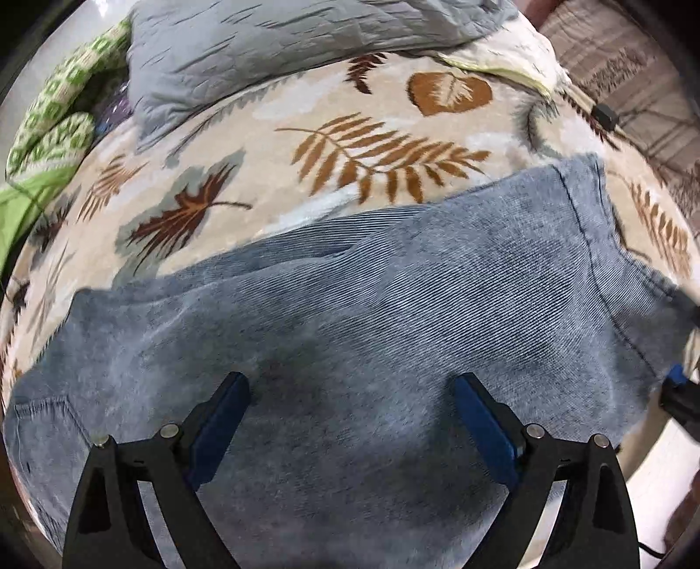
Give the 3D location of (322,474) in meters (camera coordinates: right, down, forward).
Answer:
(-0.012, 0.075, 0.099)

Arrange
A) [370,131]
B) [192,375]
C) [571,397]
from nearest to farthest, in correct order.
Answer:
[571,397]
[192,375]
[370,131]

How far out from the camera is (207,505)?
3.62 inches

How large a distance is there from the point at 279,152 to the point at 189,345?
170 mm

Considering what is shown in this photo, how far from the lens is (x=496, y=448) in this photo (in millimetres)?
67

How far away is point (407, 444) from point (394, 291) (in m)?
0.07

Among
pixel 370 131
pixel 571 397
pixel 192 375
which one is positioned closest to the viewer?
pixel 571 397

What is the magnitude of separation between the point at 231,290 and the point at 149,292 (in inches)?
2.61

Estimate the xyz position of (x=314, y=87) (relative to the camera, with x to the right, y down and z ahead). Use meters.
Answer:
(-0.041, -0.256, 0.245)

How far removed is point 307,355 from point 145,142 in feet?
1.32

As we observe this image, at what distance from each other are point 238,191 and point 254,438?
0.17 metres

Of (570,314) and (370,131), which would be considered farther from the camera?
(370,131)

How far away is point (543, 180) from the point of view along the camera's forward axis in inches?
4.64

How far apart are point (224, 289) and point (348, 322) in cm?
6.9

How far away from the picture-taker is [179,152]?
9.05 inches

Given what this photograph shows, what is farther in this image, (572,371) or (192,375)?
(192,375)

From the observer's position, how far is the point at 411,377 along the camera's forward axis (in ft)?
0.37

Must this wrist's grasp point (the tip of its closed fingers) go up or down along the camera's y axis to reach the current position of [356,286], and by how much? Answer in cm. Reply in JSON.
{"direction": "up", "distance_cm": 4.2}

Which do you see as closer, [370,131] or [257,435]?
[257,435]

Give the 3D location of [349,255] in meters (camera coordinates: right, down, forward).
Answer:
(0.000, -0.024, 0.137)

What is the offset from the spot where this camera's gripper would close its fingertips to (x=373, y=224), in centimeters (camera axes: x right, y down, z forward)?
(1.4, -7.8, 1.6)

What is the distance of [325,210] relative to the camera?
0.16 metres

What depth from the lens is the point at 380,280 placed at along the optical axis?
128mm

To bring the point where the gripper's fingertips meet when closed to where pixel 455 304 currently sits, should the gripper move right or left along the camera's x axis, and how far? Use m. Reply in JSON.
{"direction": "right", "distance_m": 0.048}

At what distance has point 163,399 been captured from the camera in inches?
4.47

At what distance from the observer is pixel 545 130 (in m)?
0.17

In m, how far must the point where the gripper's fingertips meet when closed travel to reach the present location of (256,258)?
0.08
